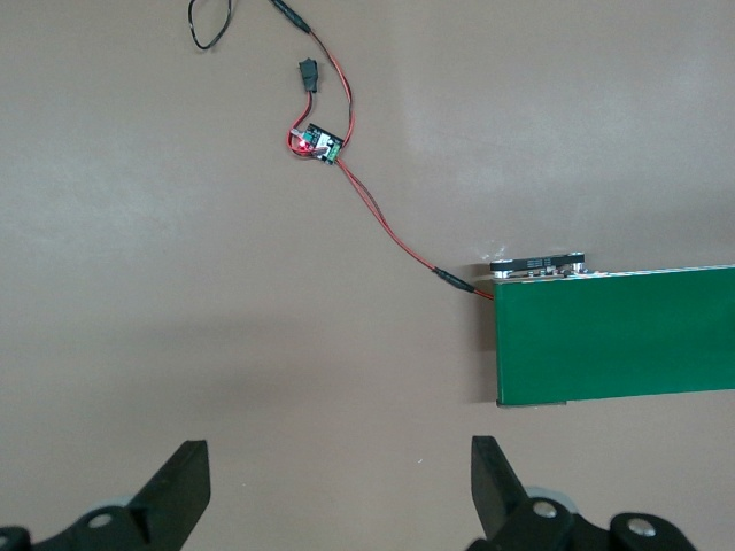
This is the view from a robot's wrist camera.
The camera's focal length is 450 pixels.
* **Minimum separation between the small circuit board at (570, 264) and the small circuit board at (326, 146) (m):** 0.23
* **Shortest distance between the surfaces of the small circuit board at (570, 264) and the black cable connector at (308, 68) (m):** 0.30
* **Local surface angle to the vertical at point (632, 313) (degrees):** 89
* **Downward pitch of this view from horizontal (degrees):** 84
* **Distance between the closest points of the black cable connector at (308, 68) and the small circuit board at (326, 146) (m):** 0.04
